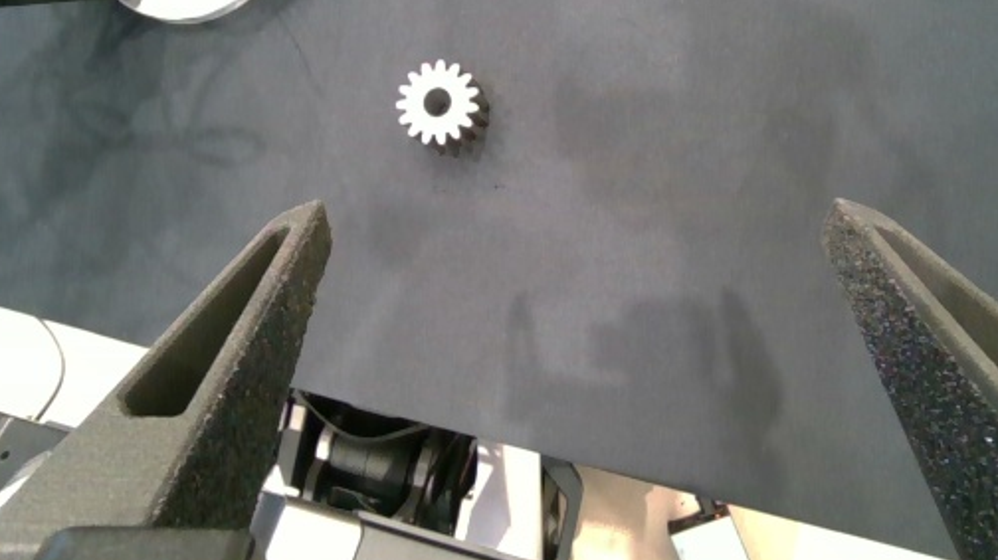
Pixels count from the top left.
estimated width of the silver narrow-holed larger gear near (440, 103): 4.1 cm.
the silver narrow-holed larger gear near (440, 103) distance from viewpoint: 32.7 cm.
